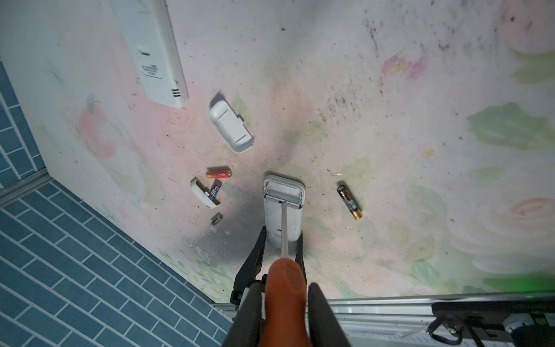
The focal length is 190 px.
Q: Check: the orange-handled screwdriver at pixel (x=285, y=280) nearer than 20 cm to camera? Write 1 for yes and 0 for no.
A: 1
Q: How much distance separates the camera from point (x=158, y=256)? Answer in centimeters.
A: 70.6 cm
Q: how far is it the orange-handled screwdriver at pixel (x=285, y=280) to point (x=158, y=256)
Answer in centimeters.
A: 79.3 cm
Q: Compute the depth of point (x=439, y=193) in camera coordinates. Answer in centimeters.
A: 18.4 cm
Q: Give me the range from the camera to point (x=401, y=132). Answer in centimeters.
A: 16.6 cm
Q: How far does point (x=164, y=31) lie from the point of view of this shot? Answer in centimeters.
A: 18.4 cm
